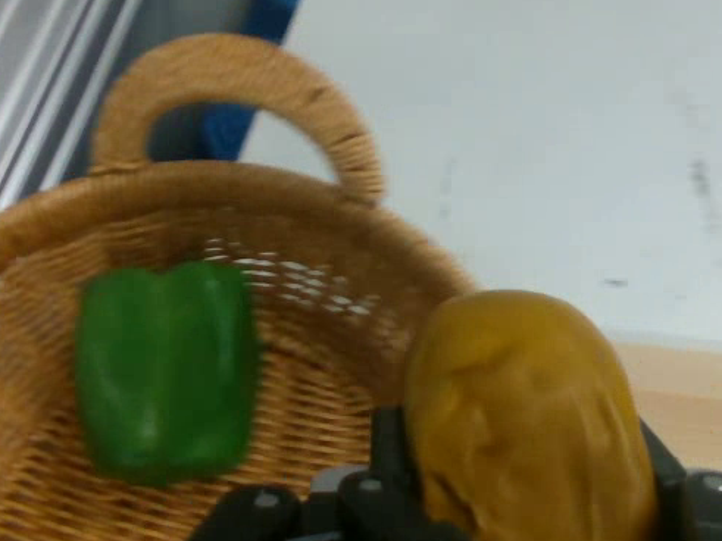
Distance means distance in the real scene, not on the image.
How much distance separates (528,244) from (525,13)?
0.128 metres

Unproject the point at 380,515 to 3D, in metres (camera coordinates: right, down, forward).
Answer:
(0.003, 0.034, 0.121)

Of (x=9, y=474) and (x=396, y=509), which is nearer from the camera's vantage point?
(x=396, y=509)

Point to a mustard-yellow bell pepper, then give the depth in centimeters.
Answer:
[534,438], 14.2 centimeters

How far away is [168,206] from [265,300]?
5.4 cm

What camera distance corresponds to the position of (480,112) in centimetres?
42.2

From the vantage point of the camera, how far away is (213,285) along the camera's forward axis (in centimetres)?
31.1

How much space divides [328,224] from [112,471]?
11.8 centimetres

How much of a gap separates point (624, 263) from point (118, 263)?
211 millimetres

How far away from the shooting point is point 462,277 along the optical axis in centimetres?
32.2

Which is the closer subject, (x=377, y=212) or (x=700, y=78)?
(x=377, y=212)

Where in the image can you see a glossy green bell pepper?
(162, 366)

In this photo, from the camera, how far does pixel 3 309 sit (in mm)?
345

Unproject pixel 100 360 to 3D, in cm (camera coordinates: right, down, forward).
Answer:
(-8.8, 3.1, 30.2)

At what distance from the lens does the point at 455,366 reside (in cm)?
15.2

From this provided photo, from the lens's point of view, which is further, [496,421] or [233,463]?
[233,463]

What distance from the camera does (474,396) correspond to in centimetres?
14.8

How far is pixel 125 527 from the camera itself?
34.4 cm

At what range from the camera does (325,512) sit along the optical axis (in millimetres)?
135
